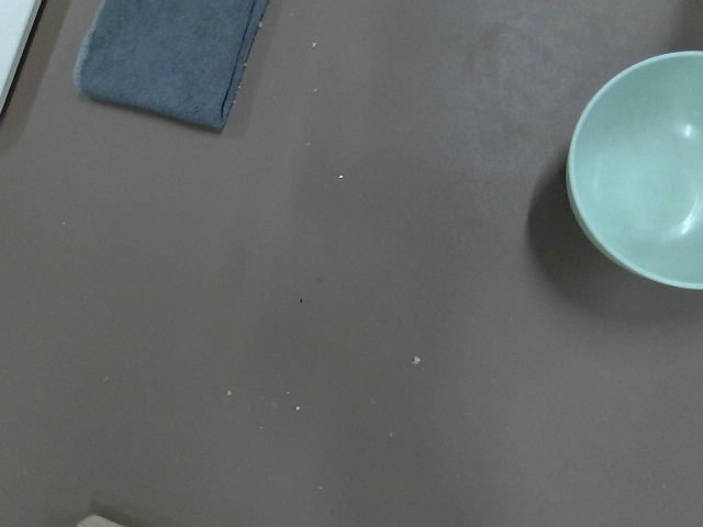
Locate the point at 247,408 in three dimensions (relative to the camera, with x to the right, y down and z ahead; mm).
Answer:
(-74, 103, 356)

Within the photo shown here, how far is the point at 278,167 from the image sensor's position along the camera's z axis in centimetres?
36.7

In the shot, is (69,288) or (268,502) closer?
(268,502)

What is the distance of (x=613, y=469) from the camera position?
0.320 m

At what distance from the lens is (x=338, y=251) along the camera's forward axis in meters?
0.356

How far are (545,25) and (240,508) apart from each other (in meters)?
0.395

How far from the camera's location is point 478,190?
34.6 cm

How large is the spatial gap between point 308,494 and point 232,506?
55 mm

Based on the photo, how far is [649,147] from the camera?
1.057 feet

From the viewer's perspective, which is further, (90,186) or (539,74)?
(90,186)

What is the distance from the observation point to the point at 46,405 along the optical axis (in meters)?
0.378

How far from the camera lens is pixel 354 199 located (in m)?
0.358

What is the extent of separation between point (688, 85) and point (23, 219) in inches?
18.42

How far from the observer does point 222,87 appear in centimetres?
36.8

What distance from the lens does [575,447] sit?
0.324 meters

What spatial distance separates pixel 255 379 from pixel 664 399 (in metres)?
0.267

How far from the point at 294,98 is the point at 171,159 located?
10.3 centimetres

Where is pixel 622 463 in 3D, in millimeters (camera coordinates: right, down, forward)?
(170, 128, 319)

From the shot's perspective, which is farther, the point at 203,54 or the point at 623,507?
the point at 203,54

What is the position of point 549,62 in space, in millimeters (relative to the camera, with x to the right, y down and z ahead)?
(135, -137, 347)

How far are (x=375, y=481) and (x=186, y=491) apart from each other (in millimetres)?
134
